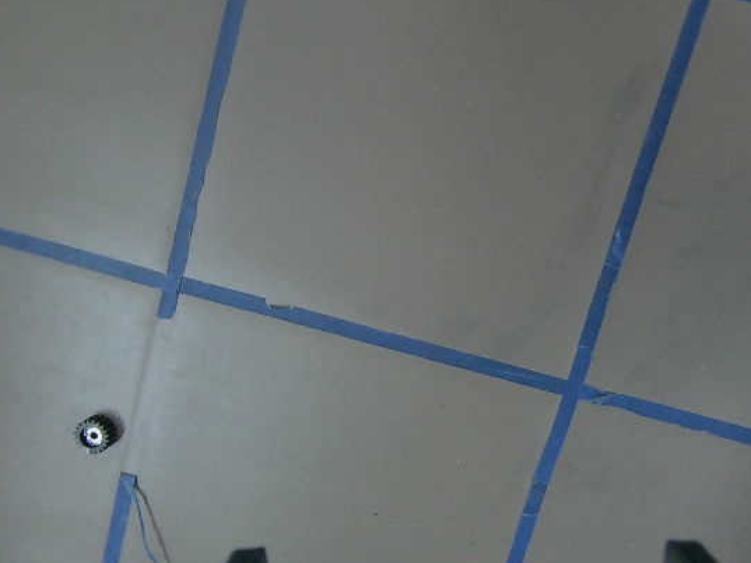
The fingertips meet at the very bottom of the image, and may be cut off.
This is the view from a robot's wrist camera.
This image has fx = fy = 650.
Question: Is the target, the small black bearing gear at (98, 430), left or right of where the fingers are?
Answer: left

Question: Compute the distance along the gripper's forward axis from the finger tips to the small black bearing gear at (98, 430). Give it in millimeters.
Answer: 224 mm

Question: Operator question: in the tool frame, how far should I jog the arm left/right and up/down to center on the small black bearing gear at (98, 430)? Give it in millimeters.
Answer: left 200 mm; down 30 mm

